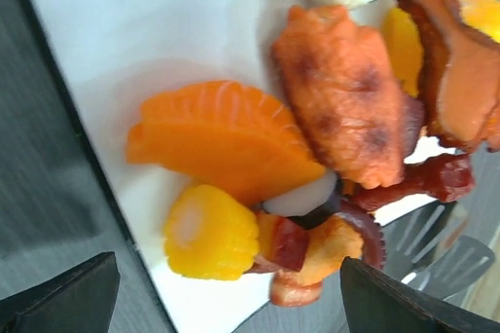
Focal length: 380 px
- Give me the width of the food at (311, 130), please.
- 0.037 meters
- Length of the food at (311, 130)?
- I make the food at (311, 130) about 0.075 meters.
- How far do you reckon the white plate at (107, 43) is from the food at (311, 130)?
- Around 0.077 meters, point to point.
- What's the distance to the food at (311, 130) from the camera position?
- The camera is 0.145 meters from the food at (311, 130).
